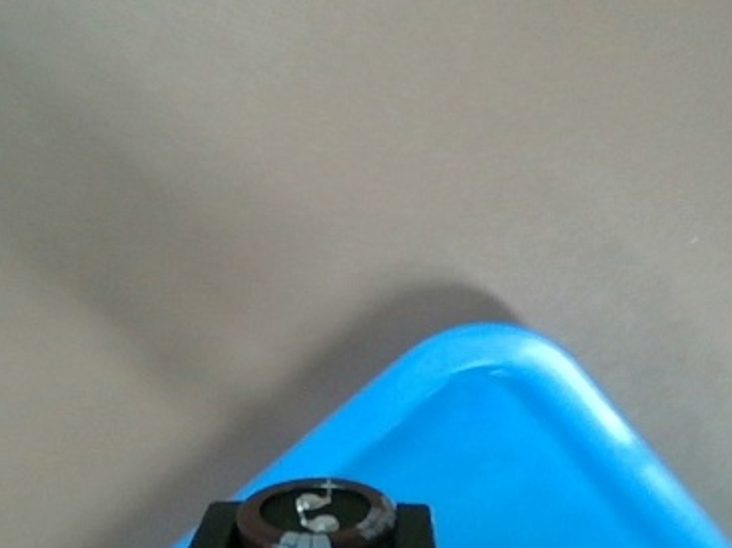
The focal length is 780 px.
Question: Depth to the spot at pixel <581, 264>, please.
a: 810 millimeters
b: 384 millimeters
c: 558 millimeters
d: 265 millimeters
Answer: d

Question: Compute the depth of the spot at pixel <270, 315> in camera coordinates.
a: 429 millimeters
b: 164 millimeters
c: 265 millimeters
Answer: c

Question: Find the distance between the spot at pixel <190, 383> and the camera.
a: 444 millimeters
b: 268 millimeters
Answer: b

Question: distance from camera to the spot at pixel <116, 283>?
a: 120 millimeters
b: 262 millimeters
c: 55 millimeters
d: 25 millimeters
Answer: b

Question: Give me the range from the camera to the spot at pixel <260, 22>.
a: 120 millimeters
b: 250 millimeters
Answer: b

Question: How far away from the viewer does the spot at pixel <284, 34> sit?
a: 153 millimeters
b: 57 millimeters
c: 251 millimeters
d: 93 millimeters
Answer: c

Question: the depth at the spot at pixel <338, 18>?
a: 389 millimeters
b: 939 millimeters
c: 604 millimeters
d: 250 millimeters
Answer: d

